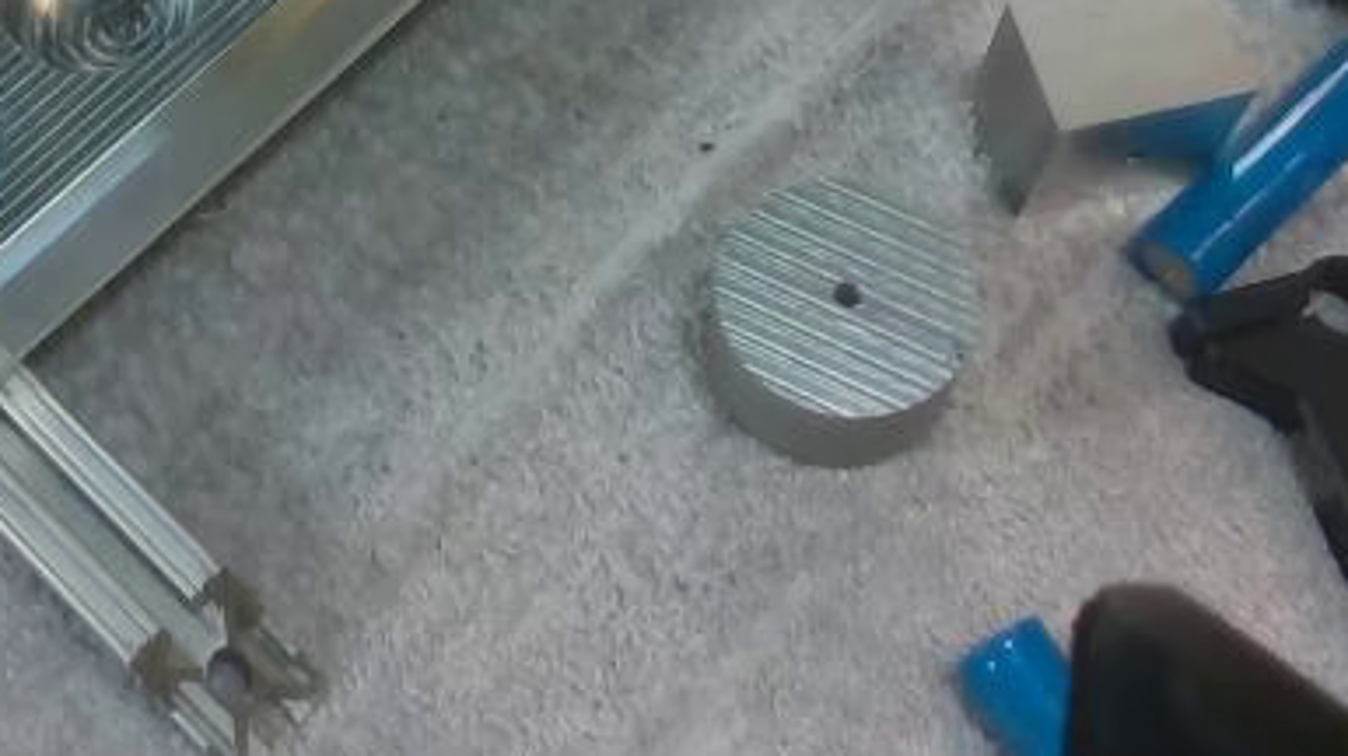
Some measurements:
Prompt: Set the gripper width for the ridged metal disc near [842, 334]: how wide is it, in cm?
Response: Approximately 4.8 cm.

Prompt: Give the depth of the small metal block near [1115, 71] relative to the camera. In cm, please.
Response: Approximately 40.9 cm.

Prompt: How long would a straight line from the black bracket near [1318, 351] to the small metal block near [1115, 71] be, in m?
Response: Approximately 0.066 m.

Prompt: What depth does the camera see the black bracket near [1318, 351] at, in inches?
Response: Approximately 16.1 in.

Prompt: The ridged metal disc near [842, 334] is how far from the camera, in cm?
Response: Approximately 39.8 cm.

